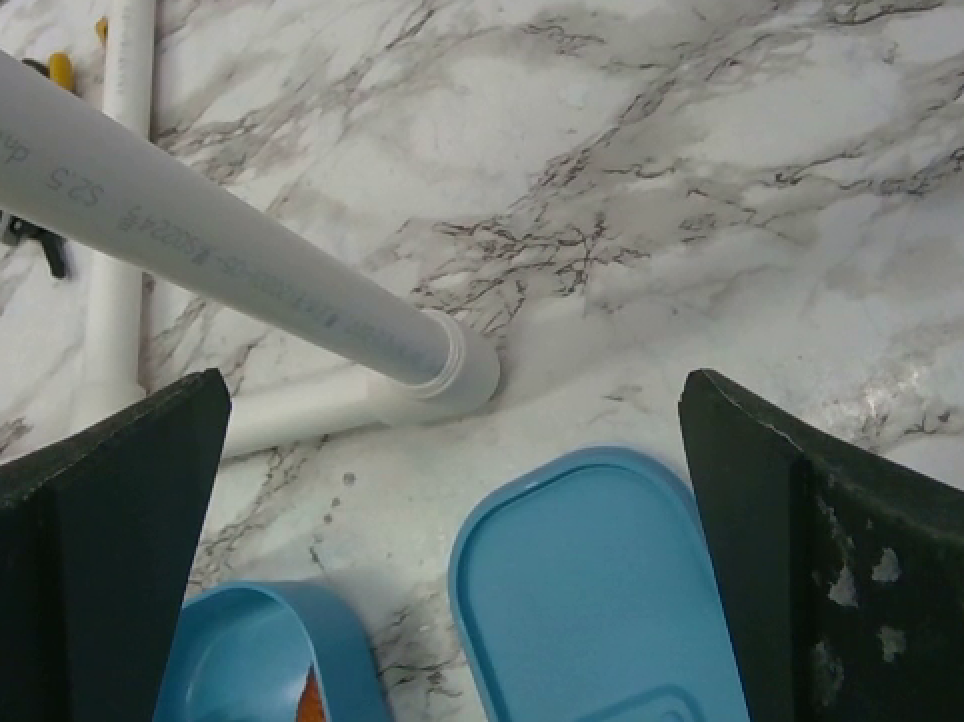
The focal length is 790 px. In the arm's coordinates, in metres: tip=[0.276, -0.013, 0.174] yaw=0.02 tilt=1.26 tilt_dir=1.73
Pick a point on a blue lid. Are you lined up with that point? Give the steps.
Blue lid: at (587, 611)
Spot straight below the gripper: (639, 478)
Error right in the image ~ -0.024 m
Error up in the image ~ -0.045 m
Image right, in the arm's axes = (cos(yaw), sin(yaw)) = (cos(0.02), sin(0.02)) = (1.000, 0.020)
Image up, in the arm's axes = (-sin(yaw), cos(yaw)) = (-0.020, 1.000)
Move = error right * image right + error up * image up = -0.024 * (1.000, 0.020) + (-0.045) * (-0.020, 1.000) = (-0.023, -0.045) m
Goal = tip + move = (0.276, -0.013) + (-0.023, -0.045) = (0.253, -0.058) m
Distance to move = sqrt((-0.023)**2 + (-0.045)**2) = 0.051 m
Lined up (within 0.02 m)? 0.051 >= 0.02, so no
